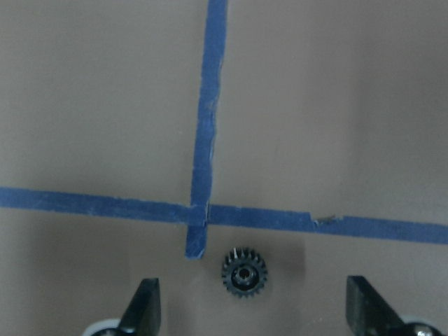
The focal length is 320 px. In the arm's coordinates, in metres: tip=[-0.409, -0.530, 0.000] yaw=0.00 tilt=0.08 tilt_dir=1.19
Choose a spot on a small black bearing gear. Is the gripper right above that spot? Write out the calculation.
Small black bearing gear: at (245, 272)
Going straight down, the gripper lands at: (250, 285)
Error right in the picture ≈ -0.003 m
Error up in the picture ≈ 0.006 m
Picture right, in the arm's axes = (cos(yaw), sin(yaw)) = (cos(0.00), sin(0.00)) = (1.000, 0.000)
Picture up, in the arm's axes = (-sin(yaw), cos(yaw)) = (0.000, 1.000)
Move = error right * picture right + error up * picture up = -0.003 * (1.000, 0.000) + 0.006 * (0.000, 1.000) = (-0.003, 0.006) m
Target = tip + move = (-0.409, -0.530) + (-0.003, 0.006) = (-0.412, -0.524) m
Distance to move = sqrt((-0.003)^2 + 0.006^2) = 0.007 m
Lined up (within 0.02 m)? 0.007 < 0.02, so yes
